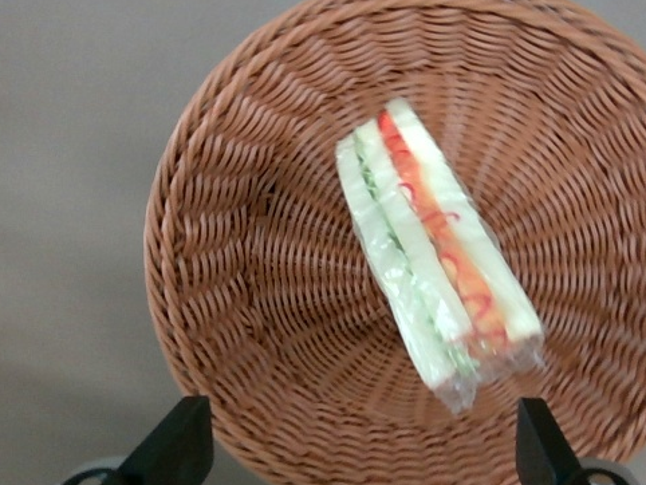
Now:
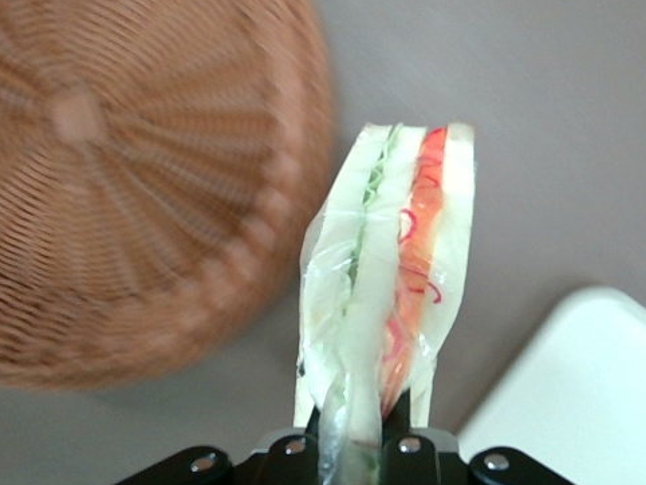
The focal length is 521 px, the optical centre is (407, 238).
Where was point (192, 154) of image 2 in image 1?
[547, 261]
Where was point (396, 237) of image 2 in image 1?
moved
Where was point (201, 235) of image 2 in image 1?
[574, 330]
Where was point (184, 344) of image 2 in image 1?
[633, 443]
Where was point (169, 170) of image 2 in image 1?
[530, 283]
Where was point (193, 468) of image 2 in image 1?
on the gripper
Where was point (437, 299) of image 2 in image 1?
moved
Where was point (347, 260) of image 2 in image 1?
moved
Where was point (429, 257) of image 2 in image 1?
moved
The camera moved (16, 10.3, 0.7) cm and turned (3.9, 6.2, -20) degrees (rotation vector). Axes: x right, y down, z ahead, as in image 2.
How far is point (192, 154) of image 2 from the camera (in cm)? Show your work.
Same point in image 1: (547, 261)
Lens distortion: small
Corrected for the turn = (547, 261) rotated by (-3.9, -6.2, 20) degrees = (468, 331)
Disparity in x = 468 − 192 = 276 px
Pixels from centre = 468 − 407 = 61 px
Depth = (focal length × move right − pixels from centre × move ahead) / disparity = (521 × 16 − 61 × 0.7) / 276 = (8336 − 42.7) / 276 = 8293.3 / 276 = 30.0 cm
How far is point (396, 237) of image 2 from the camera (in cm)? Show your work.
Same point in image 1: it moved, so can't triangulate
Depth ≈ 16.2 cm
